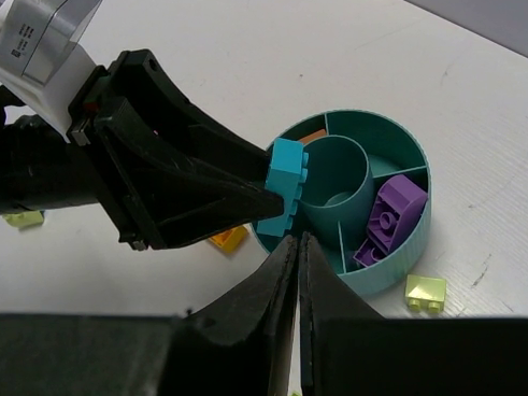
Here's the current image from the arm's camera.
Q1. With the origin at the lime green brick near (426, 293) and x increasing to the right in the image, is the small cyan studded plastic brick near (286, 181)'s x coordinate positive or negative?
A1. negative

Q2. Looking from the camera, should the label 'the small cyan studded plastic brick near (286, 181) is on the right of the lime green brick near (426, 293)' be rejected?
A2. yes

